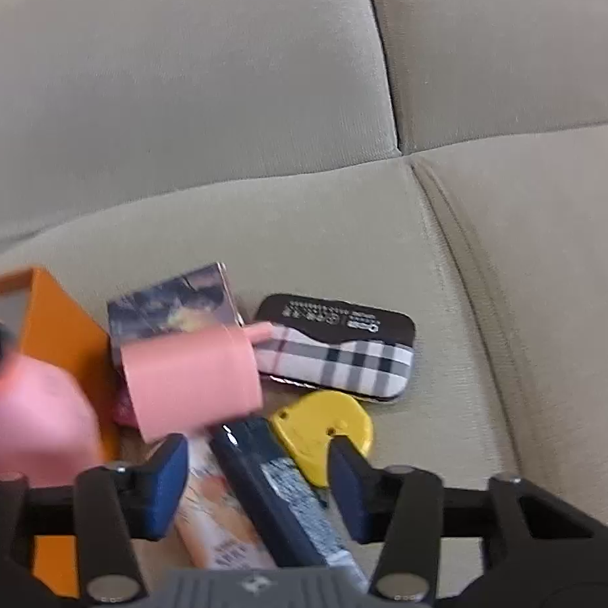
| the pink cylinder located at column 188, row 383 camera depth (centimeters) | 27.1 |
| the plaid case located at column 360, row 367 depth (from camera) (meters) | 0.291 |
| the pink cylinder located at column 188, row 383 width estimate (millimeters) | 73 |
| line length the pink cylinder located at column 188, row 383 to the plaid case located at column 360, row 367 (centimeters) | 10.2 |
